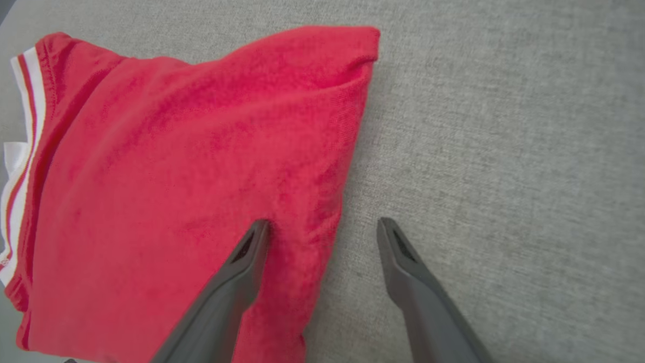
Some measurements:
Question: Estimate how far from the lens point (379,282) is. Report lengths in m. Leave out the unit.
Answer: 0.101

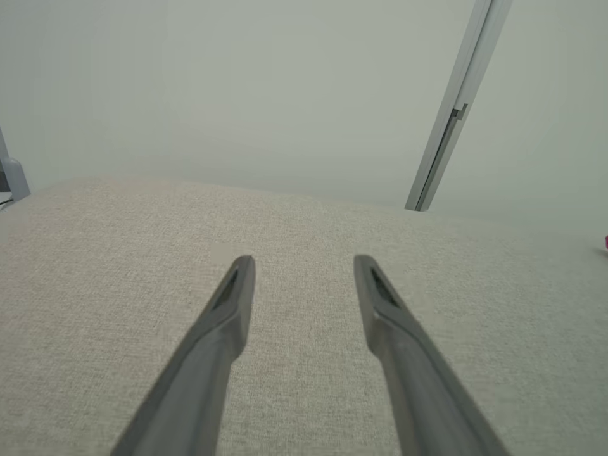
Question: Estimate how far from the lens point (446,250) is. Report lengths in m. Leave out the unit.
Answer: 0.365

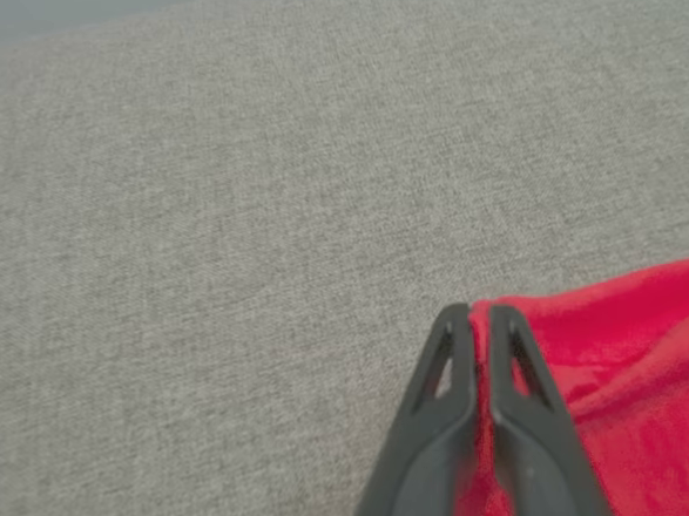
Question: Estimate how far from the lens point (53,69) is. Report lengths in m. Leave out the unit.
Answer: 0.255

